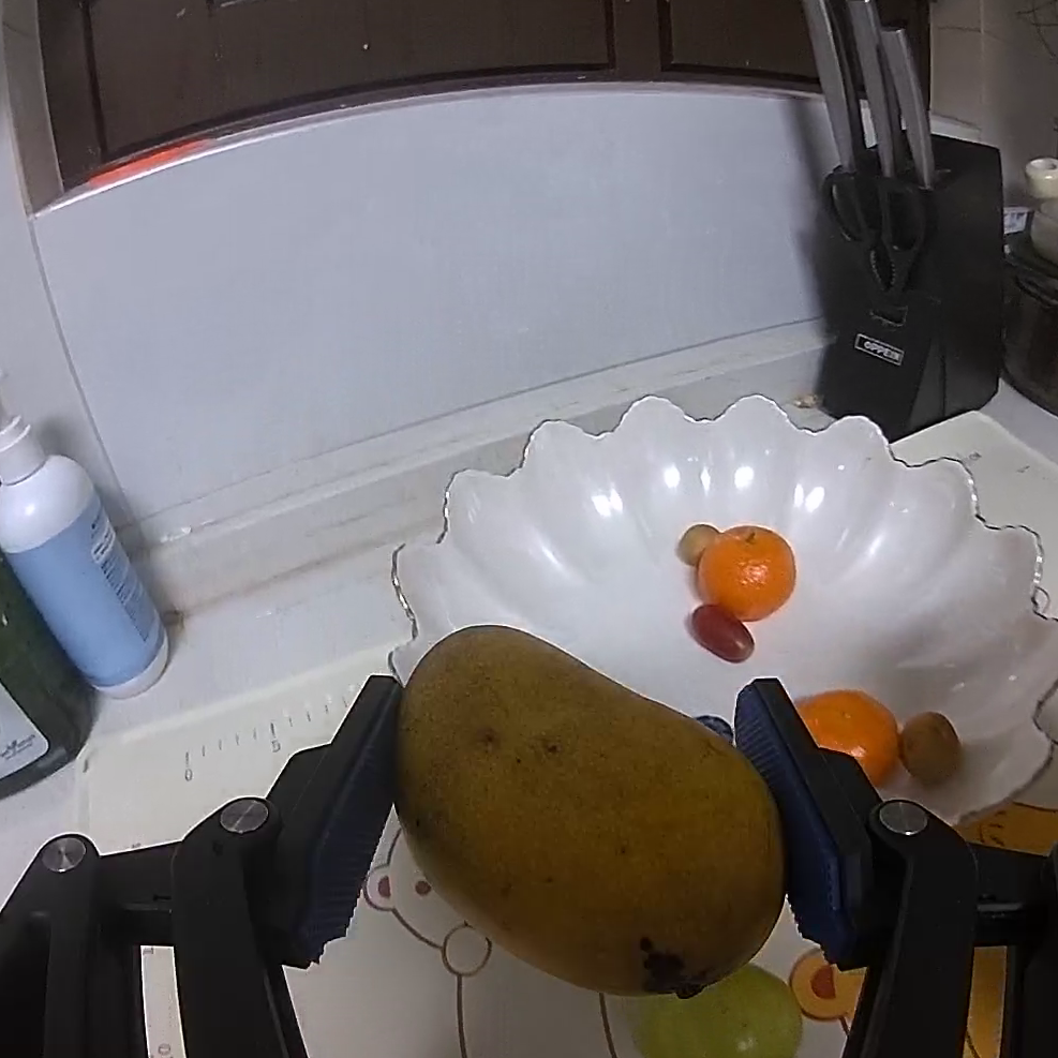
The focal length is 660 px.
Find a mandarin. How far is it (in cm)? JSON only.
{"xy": [747, 572], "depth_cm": 29.7}
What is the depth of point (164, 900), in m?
0.061
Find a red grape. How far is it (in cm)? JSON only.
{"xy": [723, 631], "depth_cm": 29.2}
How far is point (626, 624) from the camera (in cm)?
32.1
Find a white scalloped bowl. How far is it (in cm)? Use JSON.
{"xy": [581, 501], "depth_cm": 34.9}
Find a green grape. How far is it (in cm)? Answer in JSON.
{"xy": [720, 1037], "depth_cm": 13.8}
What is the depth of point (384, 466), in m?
0.386
